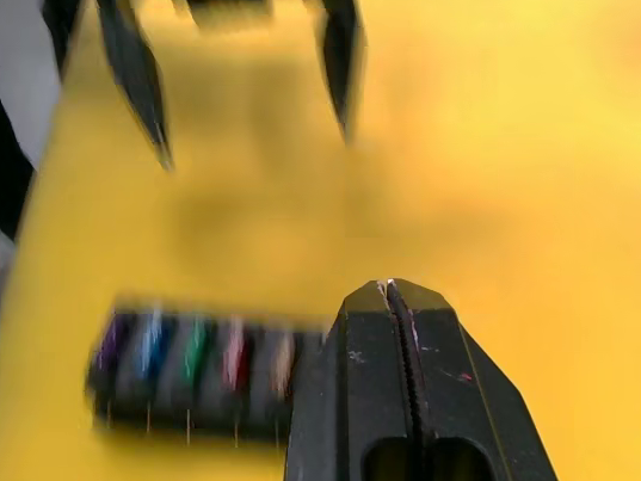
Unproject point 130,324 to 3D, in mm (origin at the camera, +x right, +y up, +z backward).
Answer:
(-72, -32, -177)

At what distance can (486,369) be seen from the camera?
6.7 centimetres

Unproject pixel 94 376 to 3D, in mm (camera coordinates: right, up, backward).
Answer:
(-81, -49, -167)

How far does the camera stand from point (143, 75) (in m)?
0.187

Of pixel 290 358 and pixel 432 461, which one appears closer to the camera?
pixel 432 461

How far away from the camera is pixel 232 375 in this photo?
6.47 inches

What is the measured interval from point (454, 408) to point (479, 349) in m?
0.014

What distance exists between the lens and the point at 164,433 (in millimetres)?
182

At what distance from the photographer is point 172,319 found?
0.585 ft

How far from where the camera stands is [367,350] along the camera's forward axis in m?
0.068

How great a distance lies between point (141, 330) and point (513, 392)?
0.146 metres

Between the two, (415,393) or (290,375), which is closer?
(415,393)

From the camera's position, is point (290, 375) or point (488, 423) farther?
point (290, 375)

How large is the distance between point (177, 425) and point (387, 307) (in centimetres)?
12.0

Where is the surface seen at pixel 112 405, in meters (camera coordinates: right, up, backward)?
(-0.074, -0.059, -0.166)

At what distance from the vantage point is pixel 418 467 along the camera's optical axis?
5.9cm

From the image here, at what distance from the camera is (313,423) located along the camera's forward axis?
6.1 centimetres

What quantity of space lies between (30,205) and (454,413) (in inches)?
10.56

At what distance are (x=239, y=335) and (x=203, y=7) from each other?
0.135m

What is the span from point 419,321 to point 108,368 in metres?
0.136

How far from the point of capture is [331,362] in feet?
0.225
